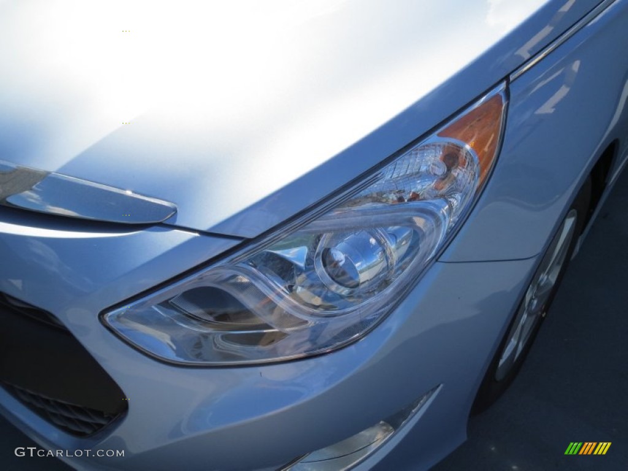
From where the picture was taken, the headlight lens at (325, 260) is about 6 feet away.
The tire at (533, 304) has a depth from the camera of 7 feet.
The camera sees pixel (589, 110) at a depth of 6 feet.
